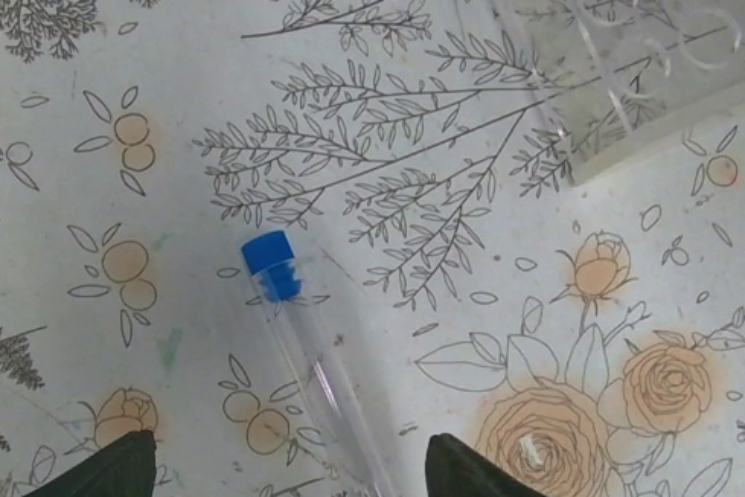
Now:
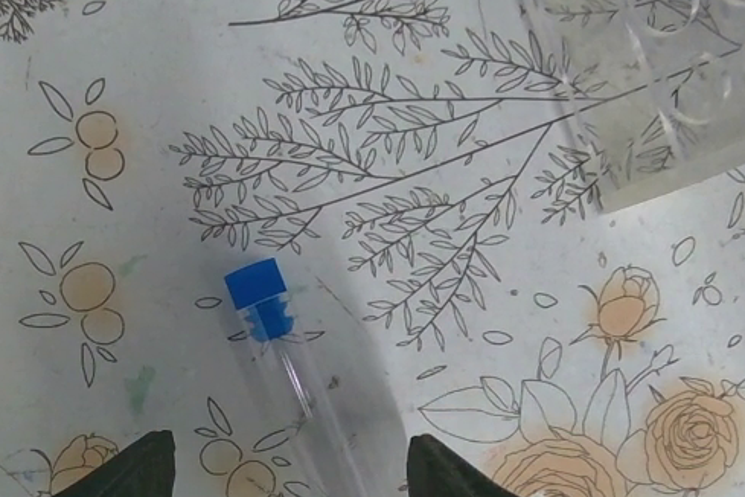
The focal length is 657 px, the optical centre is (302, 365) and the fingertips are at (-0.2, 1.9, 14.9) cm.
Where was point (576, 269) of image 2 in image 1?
[553, 235]
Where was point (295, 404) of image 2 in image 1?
[305, 359]
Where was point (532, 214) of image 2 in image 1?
[511, 188]
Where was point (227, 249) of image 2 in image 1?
[243, 226]
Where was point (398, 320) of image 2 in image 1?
[394, 284]
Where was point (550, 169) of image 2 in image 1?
[526, 149]
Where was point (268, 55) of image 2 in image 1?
[275, 61]
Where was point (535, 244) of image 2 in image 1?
[514, 215]
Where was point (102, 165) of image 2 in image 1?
[136, 158]
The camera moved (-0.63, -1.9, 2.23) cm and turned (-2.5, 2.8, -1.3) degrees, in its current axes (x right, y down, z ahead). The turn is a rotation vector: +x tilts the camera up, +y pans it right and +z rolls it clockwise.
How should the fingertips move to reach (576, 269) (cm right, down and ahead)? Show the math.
Same point in image 1: (553, 235)
Lens distortion: small
With the camera's turn undone = (553, 235) rotated by (2.5, -2.8, 1.3) degrees = (522, 213)
Parallax in y = 213 - 269 = -56 px
Pixels from centre = 213 - 365 = -152 px
Depth = (focal length * move down - pixels from centre * move ahead) / parallax = (657 * (-1.9) - (-152) * 2.23) / (-56) = (-1248.3 - (-338.96)) / (-56) = -909.34 / (-56) = 16.2 cm
Right of the camera = (x - centre x) * depth / focal length = (576 - 302) * 16.2 / 657 = 6.8 cm
Down from the camera = (y - centre y) * depth / focal length = (269 - 365) * 16.2 / 657 = -2.4 cm
Offset = (right, down, depth) - fingertips = (6.8, -2.4, 16.2) - (-0.2, 1.9, 14.9) = (7.0, -4.3, 1.3) cm
If I closed now, would that point be between the fingertips? no
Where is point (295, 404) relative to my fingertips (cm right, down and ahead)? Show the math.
Same point in image 1: (305, 359)
Lens distortion: small
With the camera's turn undone = (305, 359) rotated by (2.5, -2.8, 1.3) degrees = (273, 330)
Parallax in y = 330 - 404 = -74 px
Pixels from centre = 330 - 365 = -35 px
Depth = (focal length * move down - pixels from centre * move ahead) / parallax = (657 * (-1.9) - (-35) * 2.23) / (-74) = (-1248.3 - (-78.05)) / (-74) = -1170.25 / (-74) = 15.8 cm
Right of the camera = (x - centre x) * depth / focal length = (295 - 302) * 15.8 / 657 = -0.2 cm
Down from the camera = (y - centre y) * depth / focal length = (404 - 365) * 15.8 / 657 = 0.9 cm
Offset = (right, down, depth) - fingertips = (-0.2, 0.9, 15.8) - (-0.2, 1.9, 14.9) = (0.0, -1.0, 0.9) cm
If I closed now, would that point be between the fingertips? maybe
